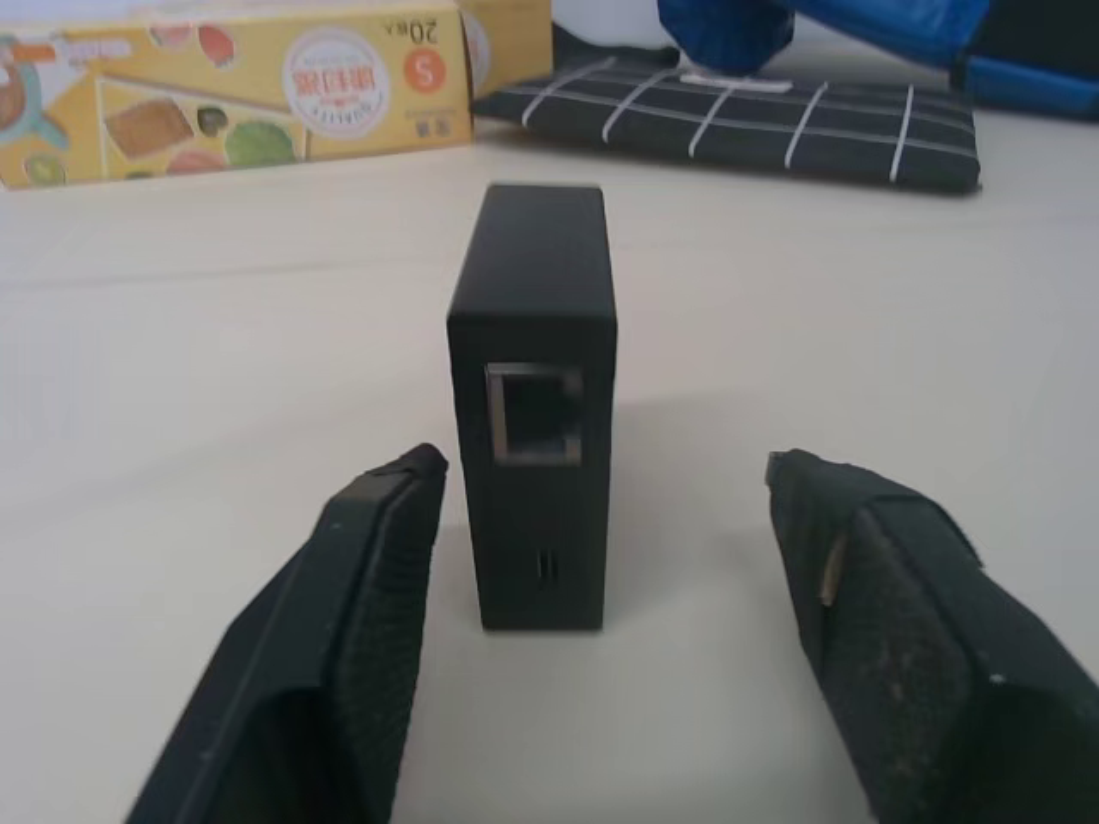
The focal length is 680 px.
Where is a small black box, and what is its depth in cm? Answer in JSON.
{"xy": [533, 325], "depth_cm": 7.6}
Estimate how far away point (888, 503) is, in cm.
7.5
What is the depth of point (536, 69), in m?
0.377
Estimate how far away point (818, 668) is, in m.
0.085
